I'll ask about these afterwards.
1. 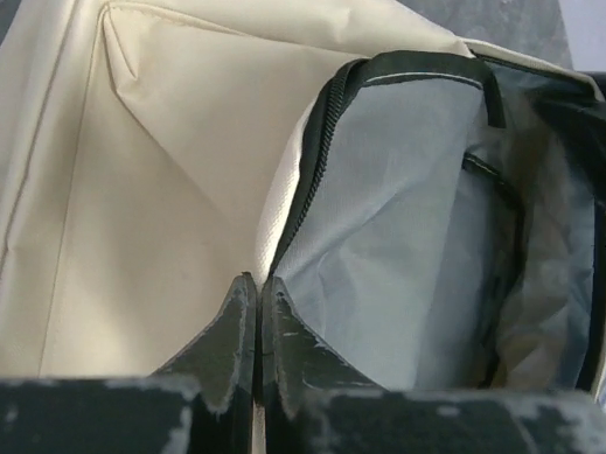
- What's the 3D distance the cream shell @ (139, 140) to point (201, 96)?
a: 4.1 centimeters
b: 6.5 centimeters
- a: 4.1 centimeters
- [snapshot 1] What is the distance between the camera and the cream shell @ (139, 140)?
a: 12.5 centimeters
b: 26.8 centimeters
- b: 26.8 centimeters
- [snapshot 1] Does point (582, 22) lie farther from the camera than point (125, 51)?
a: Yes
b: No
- a: Yes
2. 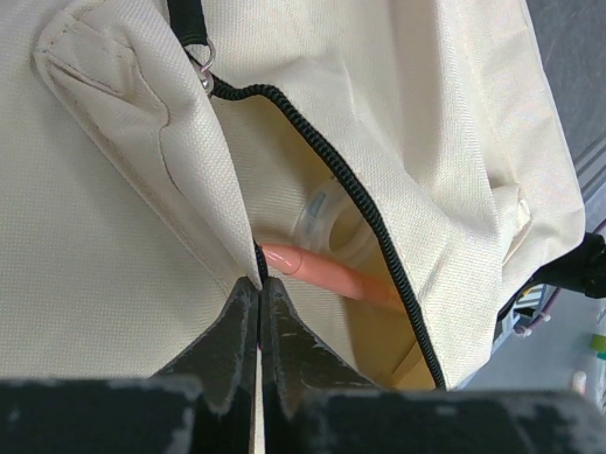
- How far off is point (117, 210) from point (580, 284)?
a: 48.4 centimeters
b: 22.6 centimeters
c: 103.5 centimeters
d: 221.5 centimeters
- a: 48.4 centimeters
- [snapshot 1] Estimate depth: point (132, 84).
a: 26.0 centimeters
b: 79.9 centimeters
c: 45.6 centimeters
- a: 26.0 centimeters
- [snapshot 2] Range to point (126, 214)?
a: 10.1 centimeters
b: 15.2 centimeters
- b: 15.2 centimeters
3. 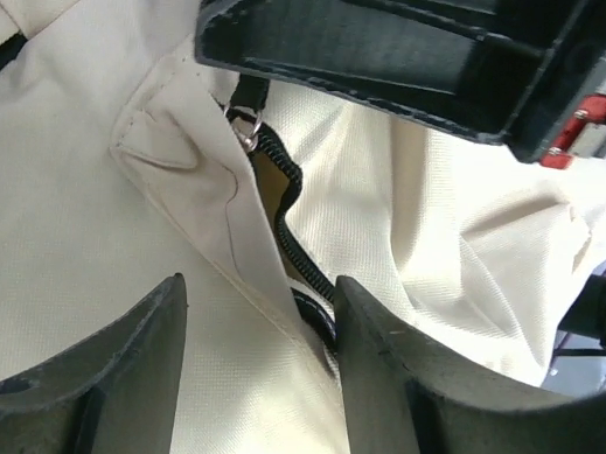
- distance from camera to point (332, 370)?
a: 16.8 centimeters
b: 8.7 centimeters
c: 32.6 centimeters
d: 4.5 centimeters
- a: 16.8 centimeters
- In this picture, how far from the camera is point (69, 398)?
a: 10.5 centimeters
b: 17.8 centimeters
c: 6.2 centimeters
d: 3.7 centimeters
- c: 6.2 centimeters
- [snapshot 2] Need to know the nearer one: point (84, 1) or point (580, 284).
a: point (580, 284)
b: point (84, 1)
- b: point (84, 1)
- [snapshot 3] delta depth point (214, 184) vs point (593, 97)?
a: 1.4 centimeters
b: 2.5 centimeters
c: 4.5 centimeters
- c: 4.5 centimeters
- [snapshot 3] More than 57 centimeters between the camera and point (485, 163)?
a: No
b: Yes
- a: No
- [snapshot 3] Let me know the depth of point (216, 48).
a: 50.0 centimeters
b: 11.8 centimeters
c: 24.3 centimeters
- b: 11.8 centimeters
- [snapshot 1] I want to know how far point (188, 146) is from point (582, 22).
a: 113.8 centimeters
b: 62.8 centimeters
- b: 62.8 centimeters
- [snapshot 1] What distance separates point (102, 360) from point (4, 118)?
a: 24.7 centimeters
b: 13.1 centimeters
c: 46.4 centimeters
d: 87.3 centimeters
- b: 13.1 centimeters
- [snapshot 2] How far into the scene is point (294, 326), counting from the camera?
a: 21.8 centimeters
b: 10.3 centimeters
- b: 10.3 centimeters
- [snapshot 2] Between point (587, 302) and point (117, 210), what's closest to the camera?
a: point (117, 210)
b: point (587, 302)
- a: point (117, 210)
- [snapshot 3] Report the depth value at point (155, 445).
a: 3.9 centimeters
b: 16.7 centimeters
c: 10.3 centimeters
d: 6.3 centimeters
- c: 10.3 centimeters
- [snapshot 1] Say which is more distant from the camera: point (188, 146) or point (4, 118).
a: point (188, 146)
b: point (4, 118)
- a: point (188, 146)
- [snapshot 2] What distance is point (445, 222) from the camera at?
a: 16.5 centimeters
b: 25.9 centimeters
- a: 16.5 centimeters
